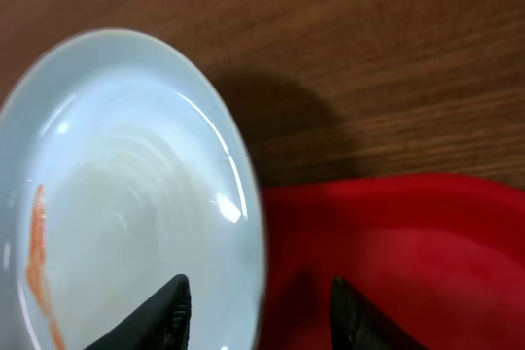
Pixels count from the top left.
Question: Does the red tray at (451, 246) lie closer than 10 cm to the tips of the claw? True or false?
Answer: true

